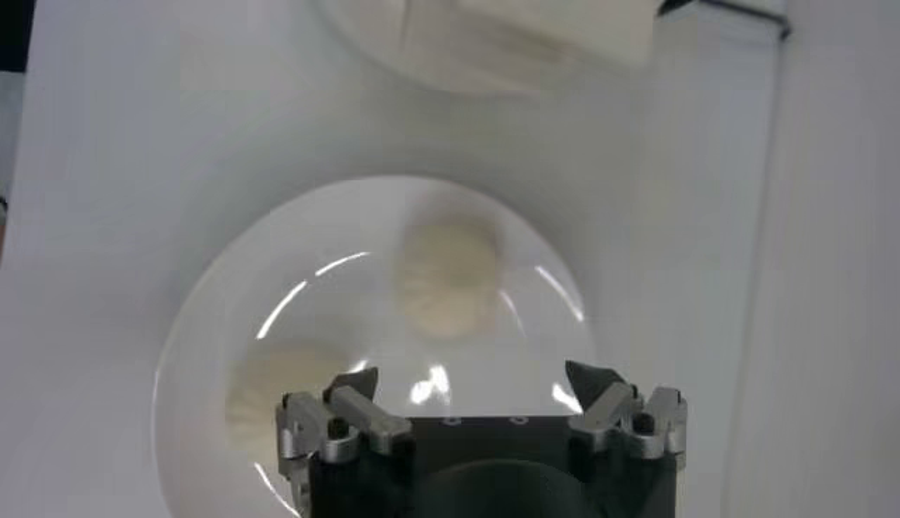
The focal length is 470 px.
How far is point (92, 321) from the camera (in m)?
0.287
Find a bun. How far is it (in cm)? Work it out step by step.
Location: (449, 276)
Edge pixels: (448, 224), (448, 338)
Size in the image = 338 - 224 = 114 px
Real size ≈ 8.8 cm
Depth = focal length * real size / size in the image = 470 * 8.8 / 114 = 36.3 cm
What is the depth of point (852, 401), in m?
0.377
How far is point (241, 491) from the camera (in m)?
0.315
